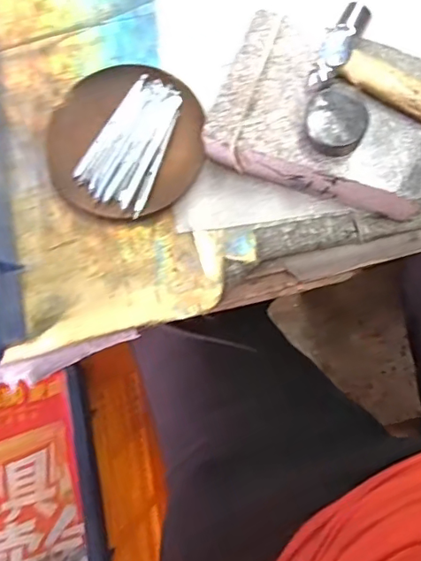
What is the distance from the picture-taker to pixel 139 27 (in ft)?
1.246

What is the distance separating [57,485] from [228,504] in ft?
0.956

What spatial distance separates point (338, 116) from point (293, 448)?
0.281 m

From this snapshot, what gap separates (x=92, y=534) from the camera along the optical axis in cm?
58.0

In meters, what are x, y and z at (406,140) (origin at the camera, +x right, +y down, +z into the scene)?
(0.123, -0.088, 0.295)

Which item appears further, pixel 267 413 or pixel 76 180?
pixel 267 413

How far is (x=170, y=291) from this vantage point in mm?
369

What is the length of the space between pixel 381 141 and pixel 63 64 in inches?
10.02

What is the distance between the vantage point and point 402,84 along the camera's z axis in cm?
28.3

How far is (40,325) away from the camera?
15.01 inches

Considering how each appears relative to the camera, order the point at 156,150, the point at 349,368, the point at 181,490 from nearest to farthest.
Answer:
1. the point at 156,150
2. the point at 181,490
3. the point at 349,368

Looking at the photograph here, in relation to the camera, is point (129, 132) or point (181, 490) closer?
point (129, 132)

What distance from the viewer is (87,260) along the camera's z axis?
382mm

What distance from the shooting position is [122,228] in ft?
1.243

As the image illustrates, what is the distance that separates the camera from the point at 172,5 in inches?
14.95

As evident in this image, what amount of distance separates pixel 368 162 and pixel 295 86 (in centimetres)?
6.9

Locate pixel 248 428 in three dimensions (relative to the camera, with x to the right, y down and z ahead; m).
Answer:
(0.034, 0.118, 0.440)

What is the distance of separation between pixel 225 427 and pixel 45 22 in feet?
1.184

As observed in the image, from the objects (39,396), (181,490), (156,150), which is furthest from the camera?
(39,396)

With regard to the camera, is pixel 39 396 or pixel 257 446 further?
pixel 39 396

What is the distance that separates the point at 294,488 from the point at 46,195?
0.303 meters

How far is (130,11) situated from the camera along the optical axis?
1.266 ft

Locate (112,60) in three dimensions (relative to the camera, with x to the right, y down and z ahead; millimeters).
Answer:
(-75, -170, 375)
